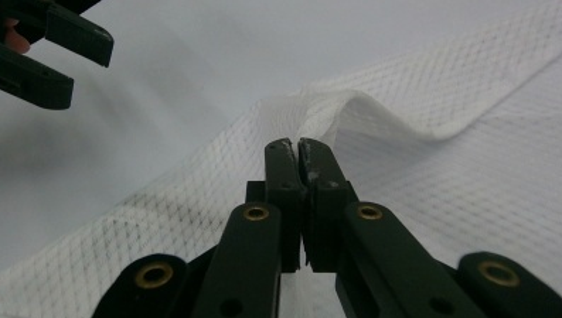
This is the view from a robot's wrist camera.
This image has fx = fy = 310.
Which lies at the greater depth: point x=31, y=140 or point x=26, y=95? Tell me briefly.
Point x=31, y=140 is farther.
Which lies at the greater depth: point x=231, y=204 or point x=422, y=28? Tell me briefly.
Point x=422, y=28 is farther.
Which lies at the greater depth: point x=360, y=266 or point x=53, y=185? Tell me briefly.
Point x=53, y=185 is farther.
Report the depth value at point x=455, y=7. Tell me briefly.
The camera is 24.8 centimeters from point x=455, y=7.
